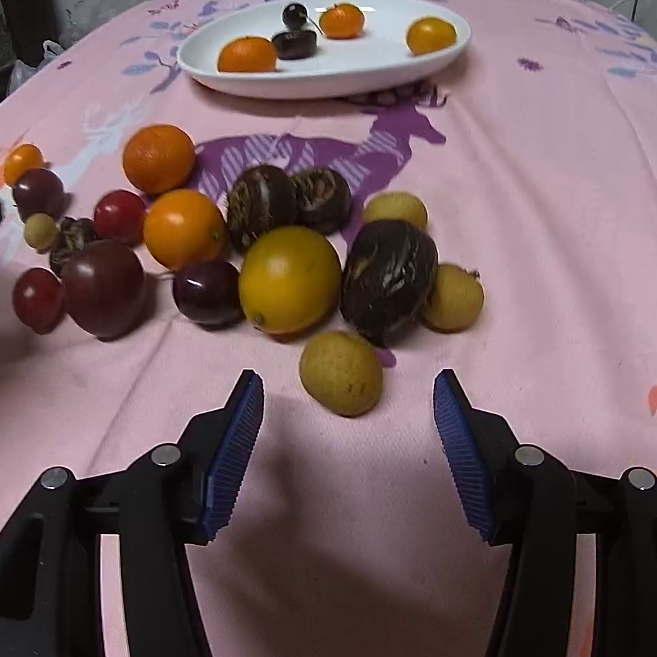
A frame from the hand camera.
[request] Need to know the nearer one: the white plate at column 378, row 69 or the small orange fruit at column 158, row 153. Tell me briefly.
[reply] The closer one is the small orange fruit.
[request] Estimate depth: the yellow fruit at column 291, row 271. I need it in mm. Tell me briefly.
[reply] It's 135 millimetres away.
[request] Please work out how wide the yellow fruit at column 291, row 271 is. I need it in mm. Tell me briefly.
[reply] I'd say 36 millimetres.
